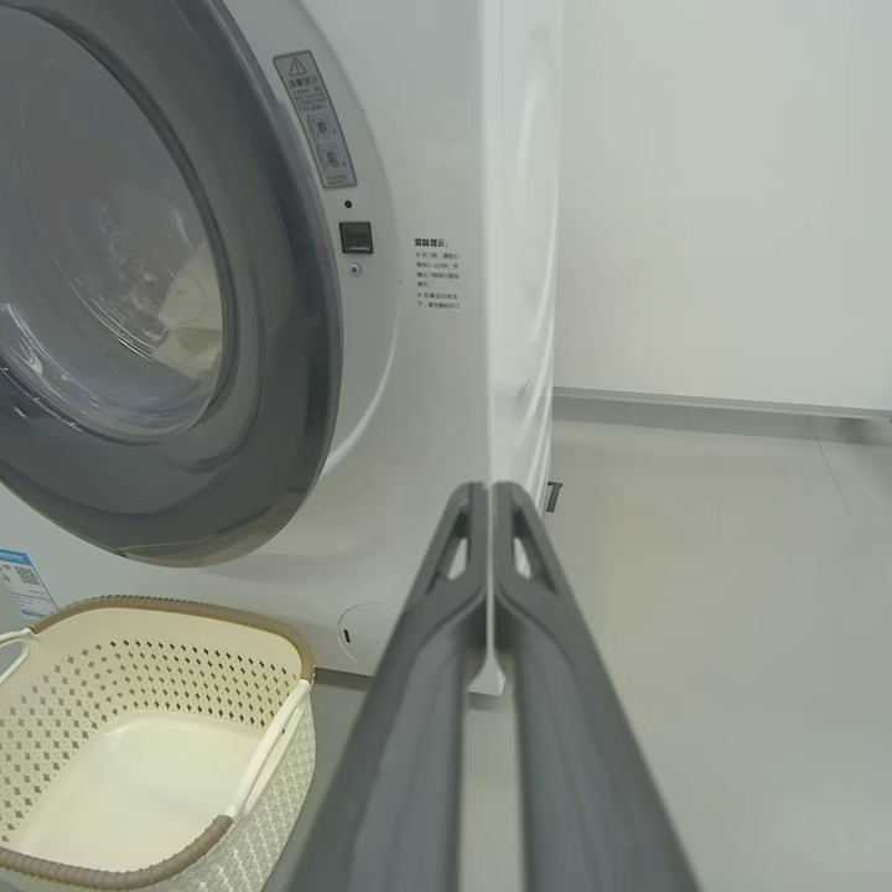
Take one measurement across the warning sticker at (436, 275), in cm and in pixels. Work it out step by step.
True size ≈ 4.2 cm
Edge pixels: (436, 308), (438, 238)
Apparent size = sqrt((438 - 436)^2 + (308 - 238)^2) = 70 px
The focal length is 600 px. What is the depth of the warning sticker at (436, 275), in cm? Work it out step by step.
Distance = focal length * true size / apparent size = 600 * 4.2 / 70 = 36.0 cm
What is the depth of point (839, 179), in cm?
79.7
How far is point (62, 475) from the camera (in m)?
0.498
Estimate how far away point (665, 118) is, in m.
0.801
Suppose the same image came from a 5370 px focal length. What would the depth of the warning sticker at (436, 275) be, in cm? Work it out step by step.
Distance = focal length * true size / apparent size = 5370 * 4.2 / 70 = 322.2 cm
